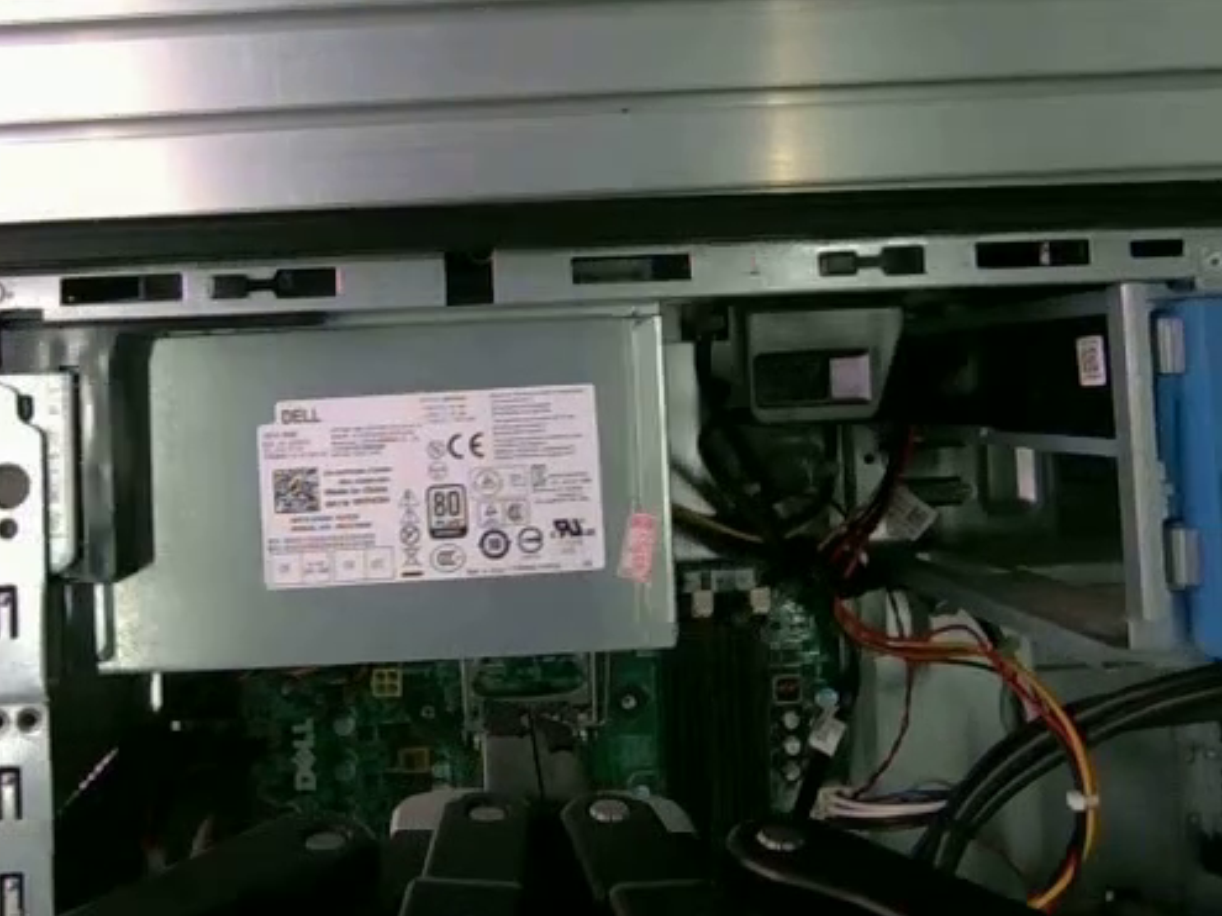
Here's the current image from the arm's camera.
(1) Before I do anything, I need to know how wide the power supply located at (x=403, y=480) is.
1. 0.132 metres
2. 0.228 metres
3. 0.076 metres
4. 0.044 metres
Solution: 3
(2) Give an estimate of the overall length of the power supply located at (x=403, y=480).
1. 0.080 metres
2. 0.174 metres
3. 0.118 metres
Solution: 3
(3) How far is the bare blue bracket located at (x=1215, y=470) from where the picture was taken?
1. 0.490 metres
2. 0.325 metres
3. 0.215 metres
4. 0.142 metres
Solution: 3
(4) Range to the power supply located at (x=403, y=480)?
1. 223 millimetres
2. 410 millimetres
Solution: 1
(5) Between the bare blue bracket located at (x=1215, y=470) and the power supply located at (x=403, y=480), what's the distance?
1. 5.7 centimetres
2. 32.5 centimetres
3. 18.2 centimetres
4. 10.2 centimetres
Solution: 3
